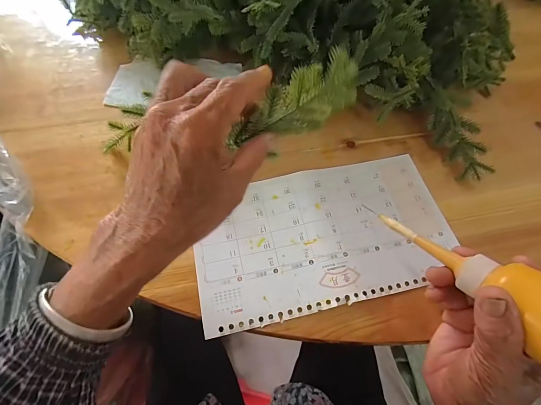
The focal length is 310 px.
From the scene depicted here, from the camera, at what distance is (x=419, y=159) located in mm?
361

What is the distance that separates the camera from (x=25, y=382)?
0.159 meters

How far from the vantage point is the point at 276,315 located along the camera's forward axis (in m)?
0.262

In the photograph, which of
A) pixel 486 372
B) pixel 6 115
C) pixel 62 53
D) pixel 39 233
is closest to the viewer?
pixel 486 372

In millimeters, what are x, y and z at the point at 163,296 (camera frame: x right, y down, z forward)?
(-94, 83, 268)

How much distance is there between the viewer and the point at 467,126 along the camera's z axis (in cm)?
33.6

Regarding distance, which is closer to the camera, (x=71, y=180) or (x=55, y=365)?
(x=55, y=365)

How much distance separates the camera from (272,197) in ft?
1.037

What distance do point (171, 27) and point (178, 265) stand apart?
0.898 ft

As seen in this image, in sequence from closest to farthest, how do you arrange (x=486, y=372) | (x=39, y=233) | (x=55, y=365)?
(x=55, y=365)
(x=486, y=372)
(x=39, y=233)

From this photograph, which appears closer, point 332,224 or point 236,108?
point 236,108

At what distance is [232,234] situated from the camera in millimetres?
298

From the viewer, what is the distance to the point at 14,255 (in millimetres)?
292

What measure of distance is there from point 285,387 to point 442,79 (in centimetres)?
47.5

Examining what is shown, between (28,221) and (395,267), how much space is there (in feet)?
1.147

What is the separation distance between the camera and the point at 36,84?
14.80 inches

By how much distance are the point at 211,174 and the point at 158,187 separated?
0.099ft

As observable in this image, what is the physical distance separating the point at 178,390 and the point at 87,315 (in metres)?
0.318

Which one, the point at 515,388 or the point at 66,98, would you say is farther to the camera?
the point at 66,98

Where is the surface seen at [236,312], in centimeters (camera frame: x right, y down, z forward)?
(-2.9, 9.4, 26.3)

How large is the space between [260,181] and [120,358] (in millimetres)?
422

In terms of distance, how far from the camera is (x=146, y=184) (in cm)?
17.2

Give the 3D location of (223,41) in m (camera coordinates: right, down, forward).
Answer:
(-0.059, -0.206, 0.390)
